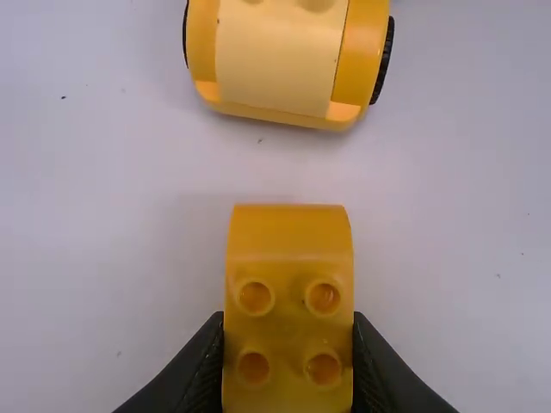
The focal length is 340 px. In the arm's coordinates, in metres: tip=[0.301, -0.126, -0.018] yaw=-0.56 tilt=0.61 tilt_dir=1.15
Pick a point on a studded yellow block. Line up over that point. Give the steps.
Studded yellow block: at (289, 260)
Going straight down, the gripper lands at: (284, 331)
Error right in the image ~ 0.003 m
Error up in the image ~ 0.020 m
Image right, in the arm's axes = (cos(yaw), sin(yaw)) = (cos(-0.56), sin(-0.56)) = (0.847, -0.531)
Image up, in the arm's axes = (-sin(yaw), cos(yaw)) = (0.531, 0.847)
Move = error right * image right + error up * image up = 0.003 * (0.847, -0.531) + 0.020 * (0.531, 0.847) = (0.013, 0.015) m
Goal = tip + move = (0.301, -0.126) + (0.013, 0.015) = (0.314, -0.111) m
Distance to move = sqrt(0.013**2 + 0.015**2) = 0.01985 m
Lined up to begin with (within 0.02 m)? 0.01985 < 0.02, so yes
